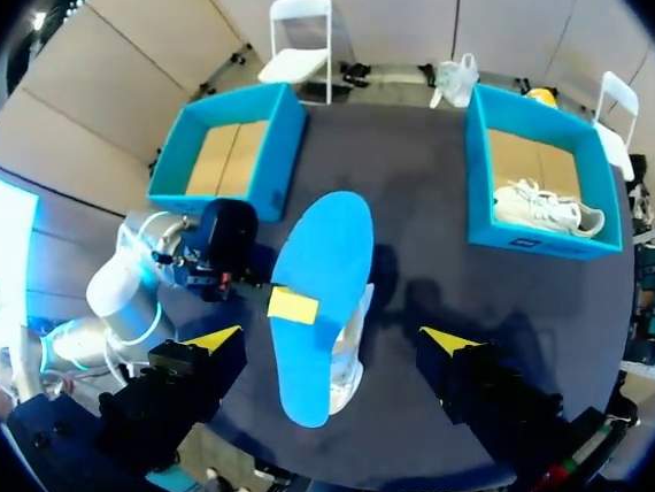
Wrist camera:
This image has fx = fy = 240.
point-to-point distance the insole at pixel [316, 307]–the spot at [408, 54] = 176.7 cm
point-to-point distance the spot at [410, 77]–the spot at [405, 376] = 184.7 cm
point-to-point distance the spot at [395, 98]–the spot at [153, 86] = 211.3 cm
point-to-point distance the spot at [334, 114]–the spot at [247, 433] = 87.1 cm
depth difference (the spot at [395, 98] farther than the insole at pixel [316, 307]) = 119.0 cm
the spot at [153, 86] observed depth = 141.4 cm
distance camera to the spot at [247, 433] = 46.9 cm
